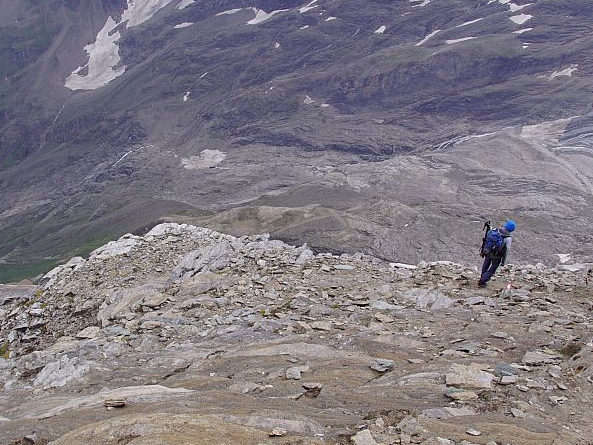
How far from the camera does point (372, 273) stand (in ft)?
82.2

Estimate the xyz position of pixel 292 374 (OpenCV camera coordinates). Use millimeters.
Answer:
(-133, 3669, 14862)

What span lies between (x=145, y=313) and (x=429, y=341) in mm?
9733

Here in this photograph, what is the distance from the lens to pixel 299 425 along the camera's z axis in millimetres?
11800

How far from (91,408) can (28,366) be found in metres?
5.88

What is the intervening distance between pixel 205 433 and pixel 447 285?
14082 mm

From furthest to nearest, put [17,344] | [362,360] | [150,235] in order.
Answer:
[150,235] > [17,344] > [362,360]

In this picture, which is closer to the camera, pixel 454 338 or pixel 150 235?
pixel 454 338

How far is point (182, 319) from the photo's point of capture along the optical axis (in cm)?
2020

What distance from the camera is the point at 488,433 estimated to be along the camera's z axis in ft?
37.2

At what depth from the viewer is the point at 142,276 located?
87.3 ft

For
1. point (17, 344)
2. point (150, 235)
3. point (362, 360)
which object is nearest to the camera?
point (362, 360)

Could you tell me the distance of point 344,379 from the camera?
48.0 feet

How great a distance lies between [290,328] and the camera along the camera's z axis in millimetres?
18972

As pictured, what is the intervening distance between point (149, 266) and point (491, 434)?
63.4 ft

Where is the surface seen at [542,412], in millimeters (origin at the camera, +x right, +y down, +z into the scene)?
(4736, 3707, 12666)

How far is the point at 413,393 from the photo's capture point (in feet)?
44.2

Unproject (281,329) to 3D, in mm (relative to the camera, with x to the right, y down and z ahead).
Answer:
(-506, 3315, 18971)

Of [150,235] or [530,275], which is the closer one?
[530,275]

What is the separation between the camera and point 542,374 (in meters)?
14.4

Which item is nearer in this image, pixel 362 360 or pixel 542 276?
pixel 362 360

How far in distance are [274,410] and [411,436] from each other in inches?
109

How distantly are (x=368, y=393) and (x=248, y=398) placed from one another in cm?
259
